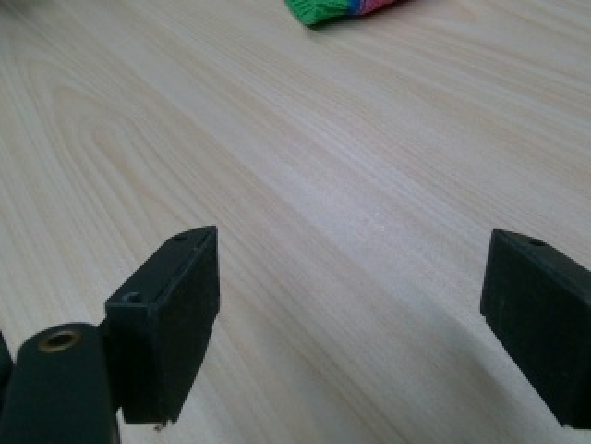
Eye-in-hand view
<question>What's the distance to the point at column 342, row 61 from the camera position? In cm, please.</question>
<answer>19.0</answer>
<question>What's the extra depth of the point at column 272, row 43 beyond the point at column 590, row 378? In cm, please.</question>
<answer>14.6</answer>
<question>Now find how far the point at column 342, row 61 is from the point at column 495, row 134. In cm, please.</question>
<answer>8.0</answer>
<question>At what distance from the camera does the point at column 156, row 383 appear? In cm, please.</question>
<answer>6.6</answer>
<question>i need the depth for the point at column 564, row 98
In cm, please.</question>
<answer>15.2</answer>
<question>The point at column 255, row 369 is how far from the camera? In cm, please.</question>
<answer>12.1</answer>
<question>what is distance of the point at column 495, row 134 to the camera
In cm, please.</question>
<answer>14.9</answer>
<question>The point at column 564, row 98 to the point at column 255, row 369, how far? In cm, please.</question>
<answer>15.2</answer>
